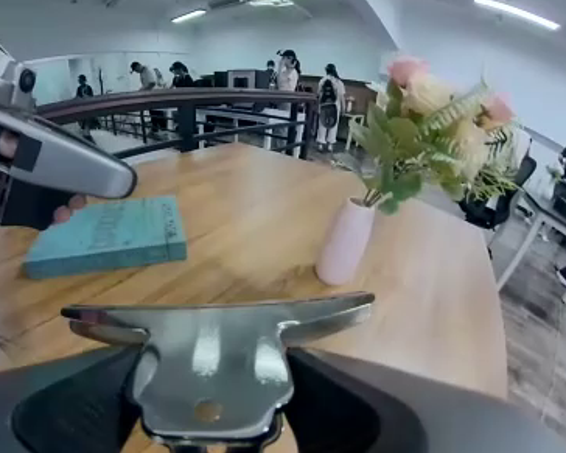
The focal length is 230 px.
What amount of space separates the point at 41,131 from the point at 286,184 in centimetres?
60.1

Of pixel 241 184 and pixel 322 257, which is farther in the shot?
pixel 241 184

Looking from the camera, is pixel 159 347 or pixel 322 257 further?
pixel 322 257

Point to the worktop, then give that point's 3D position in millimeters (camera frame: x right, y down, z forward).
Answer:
(417, 293), at (224, 105, 372)

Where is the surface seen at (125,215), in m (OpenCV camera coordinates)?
(-0.264, -0.021, 0.333)

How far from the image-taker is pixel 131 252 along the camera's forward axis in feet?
0.915

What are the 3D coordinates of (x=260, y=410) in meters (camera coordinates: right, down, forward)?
(-0.004, 0.061, 0.066)

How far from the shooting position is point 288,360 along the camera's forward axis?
0.085 meters

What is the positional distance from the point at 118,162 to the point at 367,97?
5.693 metres

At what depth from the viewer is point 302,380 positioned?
0.249ft

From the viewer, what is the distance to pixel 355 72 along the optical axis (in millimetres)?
4591

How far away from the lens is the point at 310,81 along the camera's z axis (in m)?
4.861

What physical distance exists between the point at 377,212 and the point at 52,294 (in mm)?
677

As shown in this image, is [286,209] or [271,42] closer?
[286,209]

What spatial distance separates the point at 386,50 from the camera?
4.216m

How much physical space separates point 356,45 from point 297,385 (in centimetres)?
596.4

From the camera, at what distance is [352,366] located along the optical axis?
0.231 feet

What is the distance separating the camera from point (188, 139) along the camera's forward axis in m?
0.988
